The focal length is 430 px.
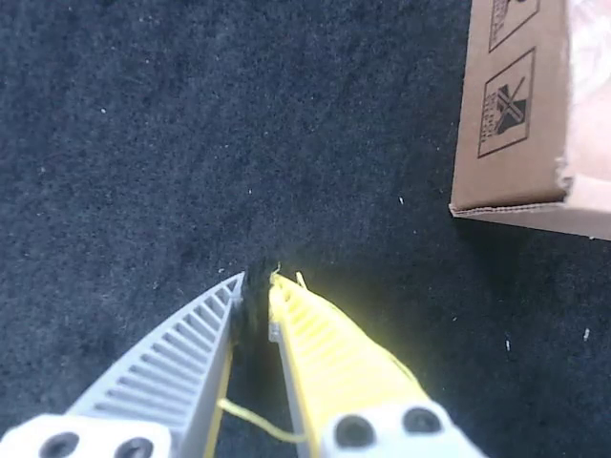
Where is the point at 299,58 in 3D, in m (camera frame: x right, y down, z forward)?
(0.002, -0.054, 0.142)

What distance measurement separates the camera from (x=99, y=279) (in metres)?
0.132

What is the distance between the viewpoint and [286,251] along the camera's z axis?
0.452 ft

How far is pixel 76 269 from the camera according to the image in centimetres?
13.1

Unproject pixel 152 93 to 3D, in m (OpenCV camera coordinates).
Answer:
(-0.044, -0.041, 0.136)

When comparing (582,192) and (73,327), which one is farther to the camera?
(73,327)

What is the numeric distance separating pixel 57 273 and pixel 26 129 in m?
0.045

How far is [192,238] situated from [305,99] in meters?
0.057

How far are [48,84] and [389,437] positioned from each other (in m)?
0.135

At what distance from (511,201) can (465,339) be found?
0.175ft

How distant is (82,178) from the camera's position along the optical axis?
13.3cm

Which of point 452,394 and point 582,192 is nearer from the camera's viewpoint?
point 582,192

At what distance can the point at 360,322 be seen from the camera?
13.9 cm

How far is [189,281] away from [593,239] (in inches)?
5.31

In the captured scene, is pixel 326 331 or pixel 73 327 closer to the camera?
pixel 326 331

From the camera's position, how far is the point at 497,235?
0.144 metres

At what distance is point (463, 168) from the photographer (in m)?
0.137

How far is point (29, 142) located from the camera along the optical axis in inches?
5.19

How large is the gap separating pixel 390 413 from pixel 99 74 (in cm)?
12.5

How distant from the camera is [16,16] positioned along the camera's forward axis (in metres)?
0.133

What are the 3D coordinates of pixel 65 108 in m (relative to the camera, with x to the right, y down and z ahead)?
(-0.070, -0.036, 0.133)
